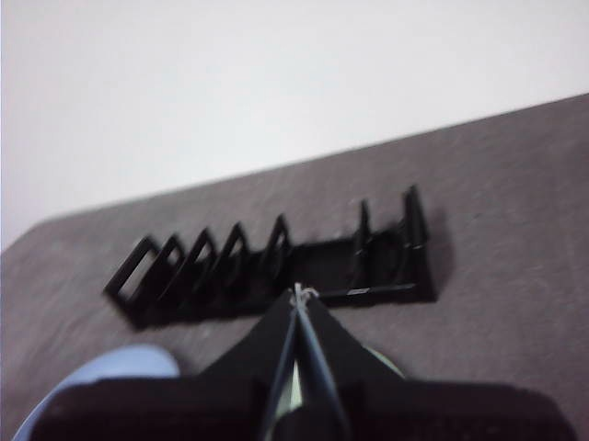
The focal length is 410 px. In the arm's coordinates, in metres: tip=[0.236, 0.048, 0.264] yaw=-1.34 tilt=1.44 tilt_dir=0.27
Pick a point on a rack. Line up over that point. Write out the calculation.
Rack: pixel (277, 262)
Where the gripper would land: below the image
Error right in the image ≈ -0.098 m
Error up in the image ≈ 0.344 m
Image right, in the arm's axes = (cos(yaw), sin(yaw)) = (cos(-1.34), sin(-1.34)) = (0.229, -0.973)
Image up, in the arm's axes = (-sin(yaw), cos(yaw)) = (0.973, 0.229)
Move = error right × image right + error up × image up = -0.098 × (0.229, -0.973) + 0.344 × (0.973, 0.229) = (0.312, 0.174) m
New position = tip + move = (0.236, 0.048) + (0.312, 0.174) = (0.548, 0.222) m
Length of the move = √(0.312² + 0.174²) = 0.357 m
Already lined up (within 0.02 m)? 0.357 ≥ 0.02, so no
